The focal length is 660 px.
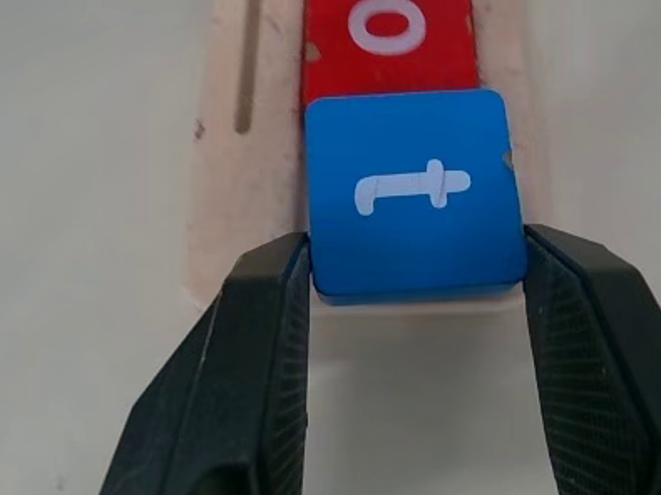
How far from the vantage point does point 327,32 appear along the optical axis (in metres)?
0.113

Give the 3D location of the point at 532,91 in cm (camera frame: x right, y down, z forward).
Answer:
(4.2, -3.2, 13.1)

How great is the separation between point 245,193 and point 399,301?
0.032m

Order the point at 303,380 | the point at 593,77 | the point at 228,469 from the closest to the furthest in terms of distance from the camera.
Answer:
the point at 228,469 < the point at 303,380 < the point at 593,77

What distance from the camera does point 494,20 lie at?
121 mm

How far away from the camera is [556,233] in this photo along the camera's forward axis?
9.2 centimetres

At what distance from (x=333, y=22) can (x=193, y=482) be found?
0.082 metres

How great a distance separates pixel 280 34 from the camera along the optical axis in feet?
0.387

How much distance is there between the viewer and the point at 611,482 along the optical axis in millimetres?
65

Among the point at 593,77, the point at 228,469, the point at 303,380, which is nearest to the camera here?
the point at 228,469

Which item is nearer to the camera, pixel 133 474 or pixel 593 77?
pixel 133 474

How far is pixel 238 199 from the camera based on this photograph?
108 mm

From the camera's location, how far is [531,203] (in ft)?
0.361

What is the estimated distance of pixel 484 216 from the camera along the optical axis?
0.093 metres

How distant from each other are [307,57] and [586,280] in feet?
0.208

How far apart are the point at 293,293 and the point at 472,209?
3.0 cm

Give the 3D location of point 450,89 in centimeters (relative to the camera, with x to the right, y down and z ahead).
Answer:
(2.0, -2.7, 10.8)

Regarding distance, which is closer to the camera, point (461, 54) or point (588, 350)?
point (588, 350)

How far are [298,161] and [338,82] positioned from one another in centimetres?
1.5

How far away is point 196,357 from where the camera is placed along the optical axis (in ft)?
0.227

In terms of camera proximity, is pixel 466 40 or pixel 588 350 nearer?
pixel 588 350

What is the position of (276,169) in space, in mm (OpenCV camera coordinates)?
(-9, -13, 109)
